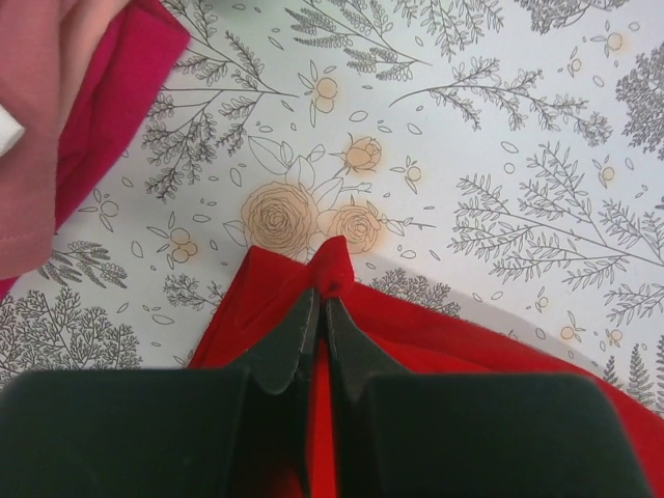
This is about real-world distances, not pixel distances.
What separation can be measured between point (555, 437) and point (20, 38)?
0.550ft

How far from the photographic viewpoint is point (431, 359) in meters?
0.23

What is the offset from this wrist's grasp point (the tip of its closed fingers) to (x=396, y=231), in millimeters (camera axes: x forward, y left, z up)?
(73, -41, 29)

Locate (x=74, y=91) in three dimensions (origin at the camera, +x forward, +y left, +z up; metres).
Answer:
(0.161, 0.100, 0.064)

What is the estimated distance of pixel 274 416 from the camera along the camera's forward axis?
47 millimetres

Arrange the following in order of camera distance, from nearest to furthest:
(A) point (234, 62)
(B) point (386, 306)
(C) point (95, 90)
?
(C) point (95, 90), (A) point (234, 62), (B) point (386, 306)

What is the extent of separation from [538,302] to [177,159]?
21.7 cm

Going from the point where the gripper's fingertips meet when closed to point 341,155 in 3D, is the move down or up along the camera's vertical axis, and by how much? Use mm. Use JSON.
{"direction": "up", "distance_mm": 69}

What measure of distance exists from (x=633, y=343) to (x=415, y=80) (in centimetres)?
21.1

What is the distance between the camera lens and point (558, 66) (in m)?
0.22

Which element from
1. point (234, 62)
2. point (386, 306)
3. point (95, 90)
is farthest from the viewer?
point (386, 306)

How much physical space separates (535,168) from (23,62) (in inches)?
9.32

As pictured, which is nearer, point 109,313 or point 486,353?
point 109,313

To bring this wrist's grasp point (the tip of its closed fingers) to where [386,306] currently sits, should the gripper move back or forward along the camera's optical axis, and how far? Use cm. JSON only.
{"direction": "forward", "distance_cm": 7.4}

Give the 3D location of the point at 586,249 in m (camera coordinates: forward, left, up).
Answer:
(0.238, -0.155, 0.002)

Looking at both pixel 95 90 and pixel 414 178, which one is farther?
pixel 414 178

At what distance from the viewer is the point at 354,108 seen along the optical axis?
210 millimetres

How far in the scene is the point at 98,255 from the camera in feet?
0.67

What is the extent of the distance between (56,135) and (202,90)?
7.8cm

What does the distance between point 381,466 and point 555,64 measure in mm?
255

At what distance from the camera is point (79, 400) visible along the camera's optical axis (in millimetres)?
32

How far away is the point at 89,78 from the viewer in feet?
0.55

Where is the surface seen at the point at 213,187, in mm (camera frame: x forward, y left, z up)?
(207, 56, 33)

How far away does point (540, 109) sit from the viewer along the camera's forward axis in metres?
0.22

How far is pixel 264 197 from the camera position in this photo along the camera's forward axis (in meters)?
0.21

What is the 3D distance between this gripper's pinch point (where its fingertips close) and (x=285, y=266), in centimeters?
7.0

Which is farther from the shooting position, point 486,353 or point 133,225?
point 486,353
